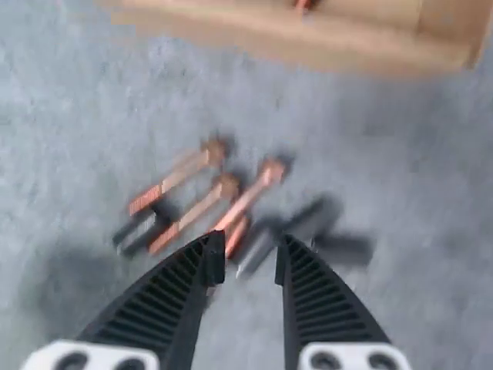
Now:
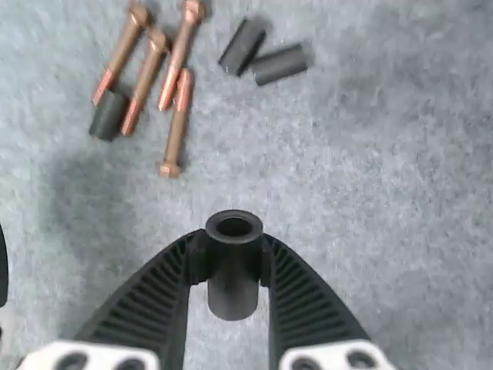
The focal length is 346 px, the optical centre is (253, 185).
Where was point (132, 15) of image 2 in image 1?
[206, 150]
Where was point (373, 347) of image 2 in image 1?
on the gripper
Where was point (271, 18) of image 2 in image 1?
[343, 203]
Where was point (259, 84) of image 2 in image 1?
hidden
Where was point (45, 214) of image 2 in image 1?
[25, 293]
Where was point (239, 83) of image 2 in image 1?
hidden
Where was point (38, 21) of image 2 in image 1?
[90, 96]
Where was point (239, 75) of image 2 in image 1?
hidden
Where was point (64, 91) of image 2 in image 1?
[96, 181]
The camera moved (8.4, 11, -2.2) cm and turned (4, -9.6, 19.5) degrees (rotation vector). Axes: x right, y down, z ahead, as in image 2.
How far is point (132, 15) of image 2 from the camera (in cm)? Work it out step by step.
Match in image 1: (206, 150)
Lens distortion: small
Corrected for the turn = (206, 150) rotated by (-4, 9.6, -19.5) degrees = (258, 182)
Parallax in y = 182 - 15 = 167 px
Pixels from centre = 182 - 185 = -3 px
Depth = (focal length · move down - pixels from centre · move ahead) / parallax = (346 · 11 - (-3) · (-2.2)) / 167 = (3806 - 6.6) / 167 = 3799.4 / 167 = 22.8 cm
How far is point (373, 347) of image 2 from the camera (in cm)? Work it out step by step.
Match in image 1: it moves with the camera, so can't triangulate
Estimated depth ≈ 7.7 cm
